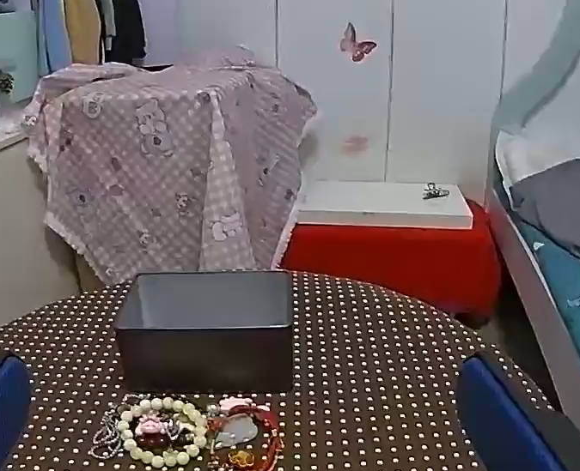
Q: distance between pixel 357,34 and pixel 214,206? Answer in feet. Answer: roughly 3.0 ft
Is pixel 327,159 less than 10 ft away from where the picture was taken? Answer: yes
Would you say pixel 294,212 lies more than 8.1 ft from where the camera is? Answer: no
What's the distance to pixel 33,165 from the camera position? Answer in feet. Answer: roughly 3.8 ft
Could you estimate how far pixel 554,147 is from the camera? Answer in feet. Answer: roughly 5.4 ft
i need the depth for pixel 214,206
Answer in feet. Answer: roughly 3.8 ft
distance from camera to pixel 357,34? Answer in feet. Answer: roughly 5.6 ft
